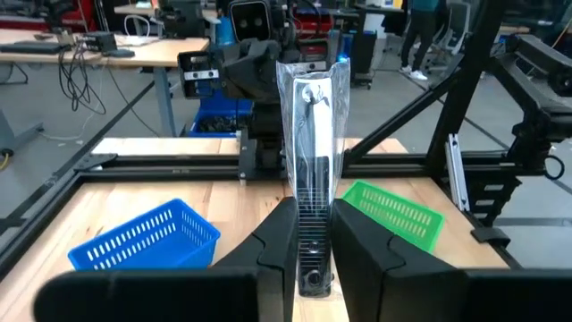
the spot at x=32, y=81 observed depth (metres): 3.38
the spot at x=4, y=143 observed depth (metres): 2.09
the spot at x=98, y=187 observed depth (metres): 0.55
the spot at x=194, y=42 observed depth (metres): 2.11
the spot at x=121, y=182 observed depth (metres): 0.56
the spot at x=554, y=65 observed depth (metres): 0.58
